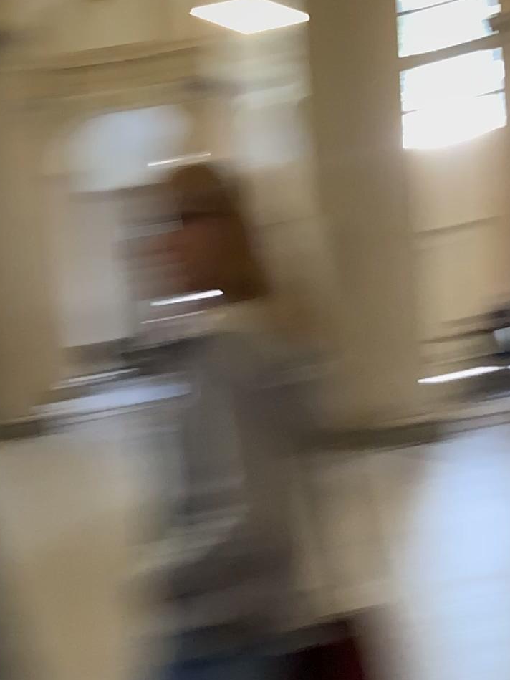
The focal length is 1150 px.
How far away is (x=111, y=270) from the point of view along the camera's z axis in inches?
76.7

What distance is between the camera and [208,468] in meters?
1.70

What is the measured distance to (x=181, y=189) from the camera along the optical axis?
191cm

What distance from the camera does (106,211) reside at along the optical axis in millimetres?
1975

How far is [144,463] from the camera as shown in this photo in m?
1.73

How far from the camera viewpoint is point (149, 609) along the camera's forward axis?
5.78 ft

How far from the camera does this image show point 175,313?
1.82 m

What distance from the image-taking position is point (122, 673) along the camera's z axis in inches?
71.4

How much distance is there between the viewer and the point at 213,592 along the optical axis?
1778 mm
